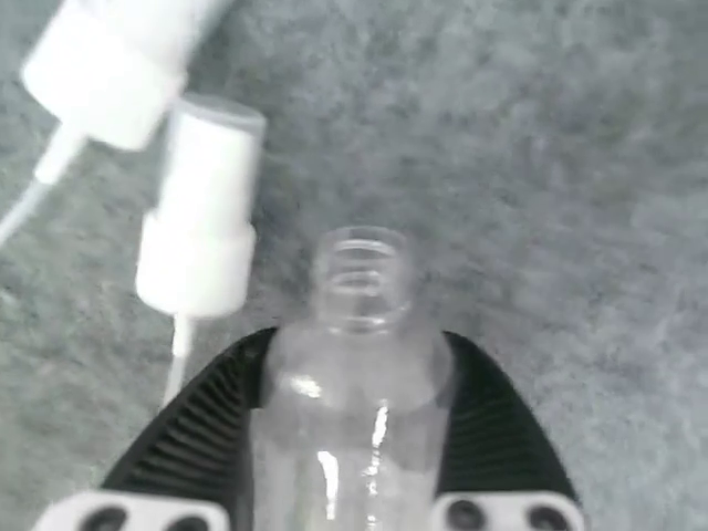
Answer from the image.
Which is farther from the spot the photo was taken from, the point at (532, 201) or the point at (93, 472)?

point at (93, 472)

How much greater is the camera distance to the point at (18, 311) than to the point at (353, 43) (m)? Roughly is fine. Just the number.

0.03

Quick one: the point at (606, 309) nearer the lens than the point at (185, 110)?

no

